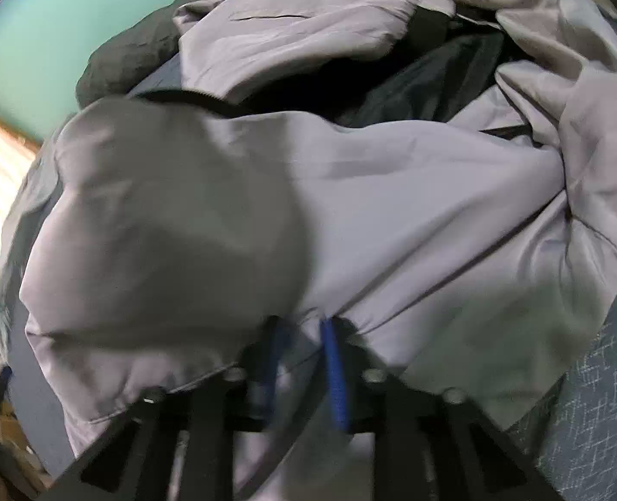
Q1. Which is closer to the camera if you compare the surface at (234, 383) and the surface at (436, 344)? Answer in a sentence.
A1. The surface at (234, 383) is in front.

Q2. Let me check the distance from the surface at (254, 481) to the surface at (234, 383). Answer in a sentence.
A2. It comes to 7.6 centimetres.

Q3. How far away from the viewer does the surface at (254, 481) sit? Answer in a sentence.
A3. I'd say 9.0 centimetres.

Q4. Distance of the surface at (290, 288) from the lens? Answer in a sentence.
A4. The camera is 10.9 centimetres from the surface at (290, 288).

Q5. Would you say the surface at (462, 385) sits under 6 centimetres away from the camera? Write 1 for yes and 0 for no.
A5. 0

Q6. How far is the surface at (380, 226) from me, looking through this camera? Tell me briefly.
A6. Approximately 10.4 centimetres.

